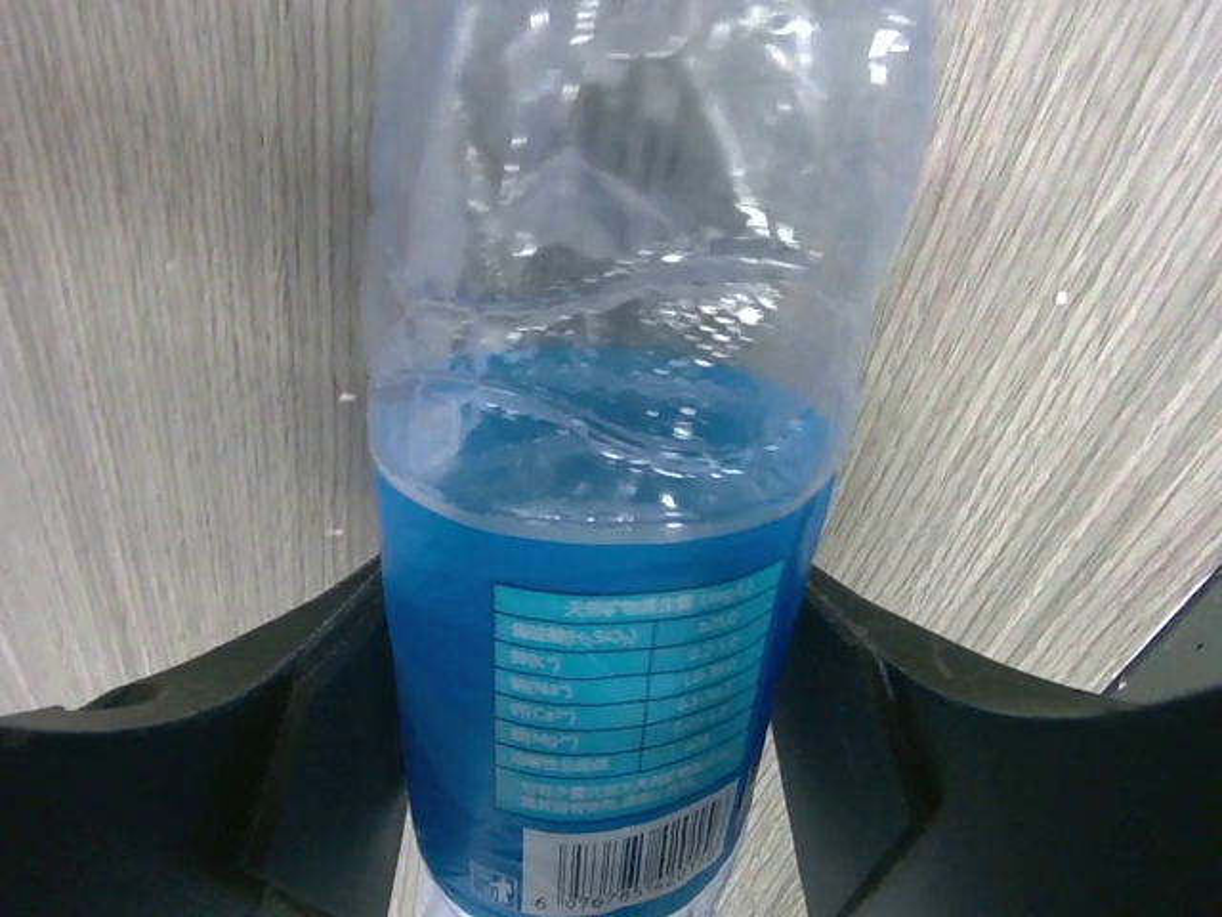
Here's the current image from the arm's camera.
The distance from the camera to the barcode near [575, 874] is 9.2 centimeters.
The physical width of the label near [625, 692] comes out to 3.2 centimeters.
